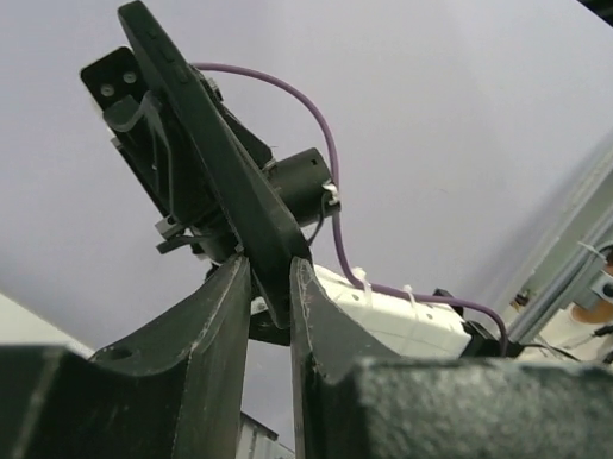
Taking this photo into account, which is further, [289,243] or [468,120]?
[468,120]

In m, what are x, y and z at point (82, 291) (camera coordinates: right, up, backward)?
(-0.391, -0.109, -0.799)

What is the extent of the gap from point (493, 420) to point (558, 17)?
881 millimetres

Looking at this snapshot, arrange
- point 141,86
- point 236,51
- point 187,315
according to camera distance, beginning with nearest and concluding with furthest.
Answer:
point 187,315 → point 141,86 → point 236,51

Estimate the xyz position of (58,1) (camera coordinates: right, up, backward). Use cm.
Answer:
(-38.0, 35.0, -68.3)

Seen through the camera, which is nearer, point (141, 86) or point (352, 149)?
point (141, 86)

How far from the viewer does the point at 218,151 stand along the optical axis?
0.174 meters

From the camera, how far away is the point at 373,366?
0.034m

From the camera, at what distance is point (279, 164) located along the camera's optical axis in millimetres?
359

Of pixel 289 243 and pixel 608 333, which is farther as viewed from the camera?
pixel 608 333

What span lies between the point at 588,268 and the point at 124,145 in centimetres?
71.7

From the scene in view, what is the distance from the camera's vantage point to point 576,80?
2.532 ft

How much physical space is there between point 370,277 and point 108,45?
0.579 m

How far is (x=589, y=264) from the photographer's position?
735mm

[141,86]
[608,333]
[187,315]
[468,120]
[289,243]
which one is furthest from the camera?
[468,120]

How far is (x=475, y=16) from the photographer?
0.734 metres

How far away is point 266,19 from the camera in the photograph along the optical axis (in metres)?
0.713

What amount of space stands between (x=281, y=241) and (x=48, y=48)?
0.723m

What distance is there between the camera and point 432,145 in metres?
0.783

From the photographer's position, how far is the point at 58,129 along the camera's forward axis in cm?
73.1

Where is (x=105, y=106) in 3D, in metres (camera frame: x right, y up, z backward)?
(-0.137, 0.084, -0.308)

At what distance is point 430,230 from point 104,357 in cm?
79.1

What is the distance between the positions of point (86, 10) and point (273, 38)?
291 millimetres
